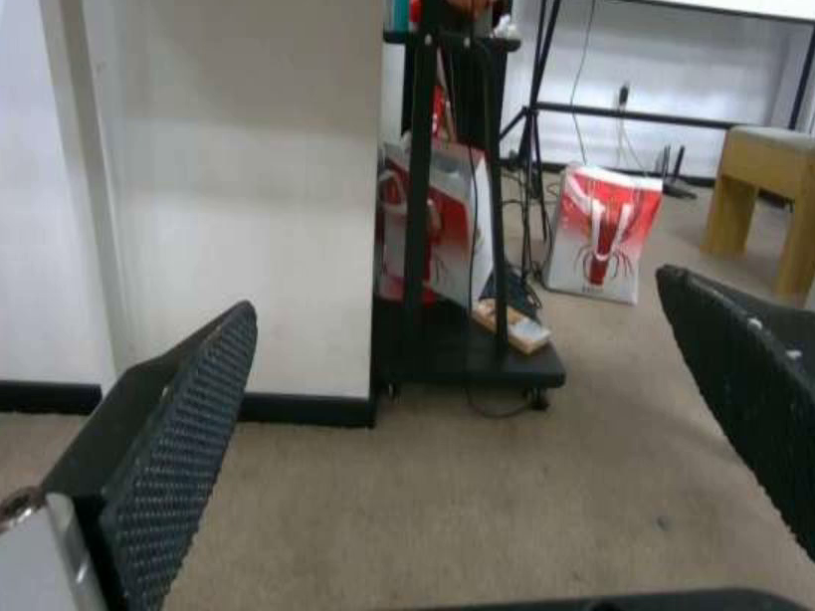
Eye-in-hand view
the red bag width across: 0.27 m
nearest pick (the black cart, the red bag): the black cart
